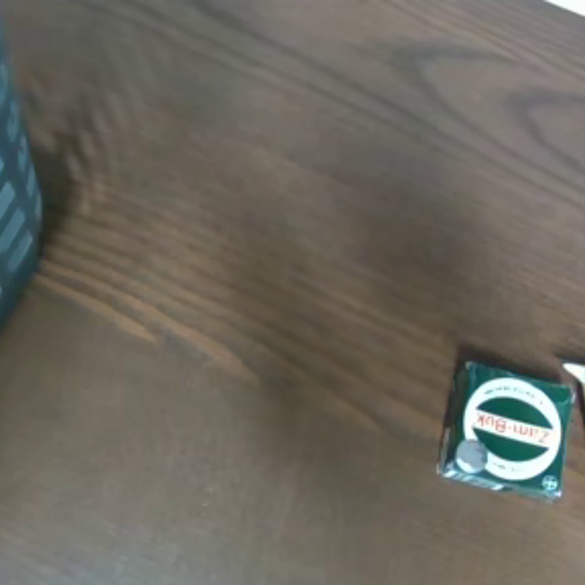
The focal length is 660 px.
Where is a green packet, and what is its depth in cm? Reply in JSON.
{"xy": [506, 409], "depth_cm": 35.9}
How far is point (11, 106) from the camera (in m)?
0.263
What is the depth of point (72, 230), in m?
0.391
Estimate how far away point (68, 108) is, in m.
0.414
